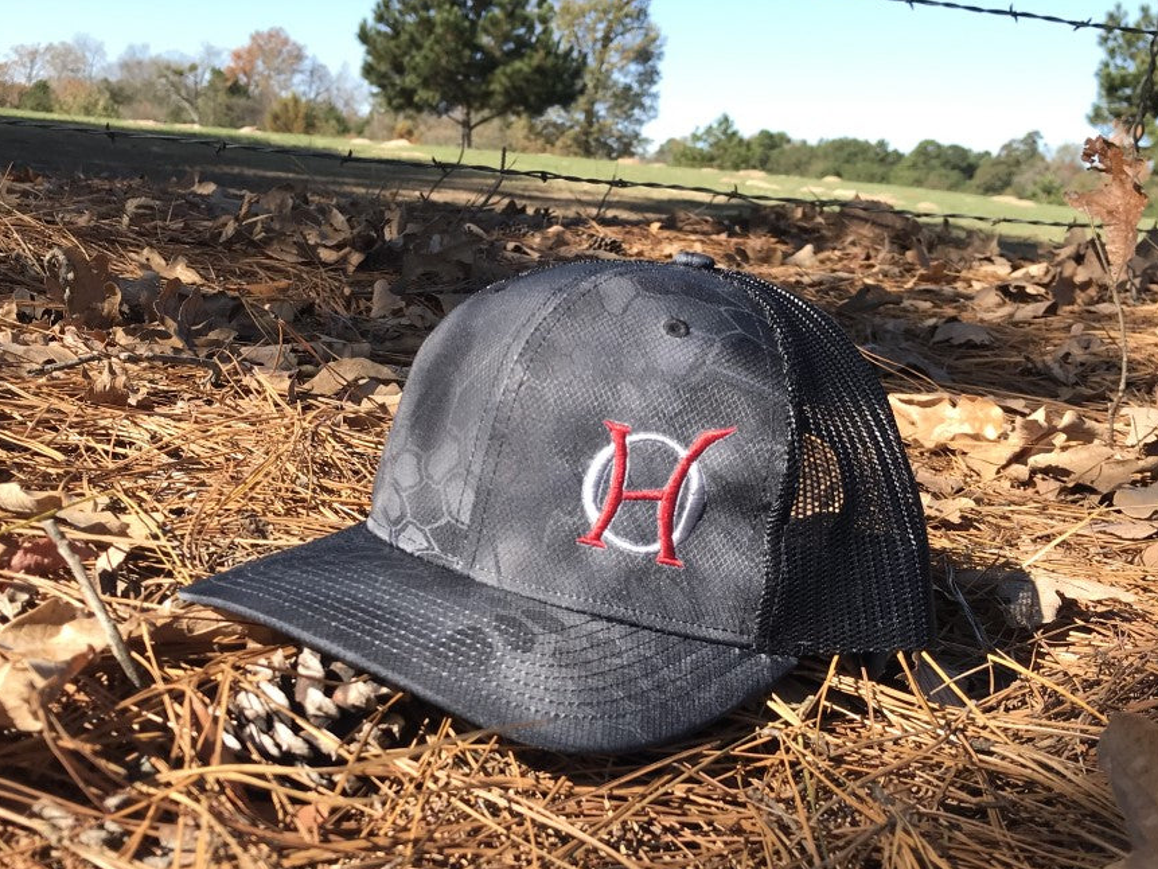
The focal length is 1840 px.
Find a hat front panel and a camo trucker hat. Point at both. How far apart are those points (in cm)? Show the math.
Hat front panel: pixel (640, 455), depth ≈ 63.3 cm
Camo trucker hat: pixel (613, 511), depth ≈ 63.1 cm
Difference in the image plane ≈ 2.2 cm
Depth difference = 63.3 - 63.1 = 0.2 cm
Total distance = √(difference in the image plane² + depth difference²) = √(2.2² + 0.2²) = 2.2 cm
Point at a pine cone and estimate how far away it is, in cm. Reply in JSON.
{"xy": [305, 712], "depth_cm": 61.5}
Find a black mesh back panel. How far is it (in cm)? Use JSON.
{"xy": [841, 505], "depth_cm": 64.6}
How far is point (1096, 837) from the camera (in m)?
0.602
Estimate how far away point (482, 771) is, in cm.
60.7
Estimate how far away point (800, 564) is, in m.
0.633
